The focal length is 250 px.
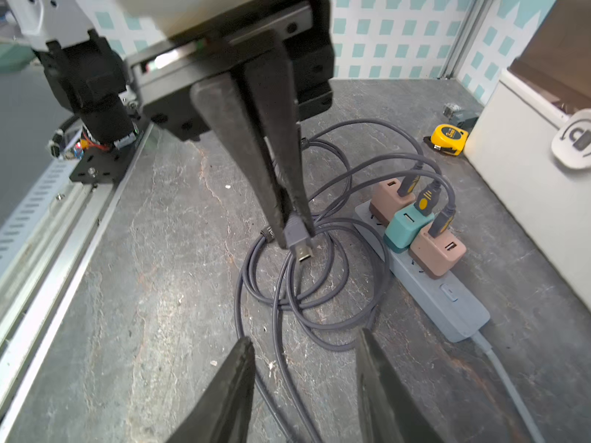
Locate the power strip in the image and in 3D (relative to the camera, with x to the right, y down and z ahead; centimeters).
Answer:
[444,302], at (15.4, 7.8, 25.4)

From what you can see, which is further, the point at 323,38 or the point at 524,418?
the point at 524,418

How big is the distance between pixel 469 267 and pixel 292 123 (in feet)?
1.020

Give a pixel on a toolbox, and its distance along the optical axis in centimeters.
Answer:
(564,250), 28.9 centimeters

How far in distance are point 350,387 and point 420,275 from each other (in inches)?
5.04

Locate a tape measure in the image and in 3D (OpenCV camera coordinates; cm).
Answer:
(449, 138), at (27.0, -13.6, 42.7)

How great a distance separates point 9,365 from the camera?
23.9 cm

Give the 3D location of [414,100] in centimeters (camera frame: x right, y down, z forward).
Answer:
(27.2, -25.8, 55.5)

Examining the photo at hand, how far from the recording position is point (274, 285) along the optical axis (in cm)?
29.0

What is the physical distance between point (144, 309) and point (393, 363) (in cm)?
26.2

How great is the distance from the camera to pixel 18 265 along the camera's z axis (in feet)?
0.971

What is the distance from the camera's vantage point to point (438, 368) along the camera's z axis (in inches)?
9.59

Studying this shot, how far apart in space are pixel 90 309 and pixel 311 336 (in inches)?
9.27

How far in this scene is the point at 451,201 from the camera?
0.212 m

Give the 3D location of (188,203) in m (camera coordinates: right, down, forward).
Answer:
(-0.153, -0.024, 0.359)

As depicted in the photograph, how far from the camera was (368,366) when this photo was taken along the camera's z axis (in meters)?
0.078

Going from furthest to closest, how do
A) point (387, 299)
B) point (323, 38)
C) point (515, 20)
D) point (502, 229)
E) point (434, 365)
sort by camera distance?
point (515, 20)
point (502, 229)
point (387, 299)
point (434, 365)
point (323, 38)

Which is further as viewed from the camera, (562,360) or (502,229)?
(502,229)

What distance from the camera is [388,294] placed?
11.30 inches

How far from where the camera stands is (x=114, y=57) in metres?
0.338
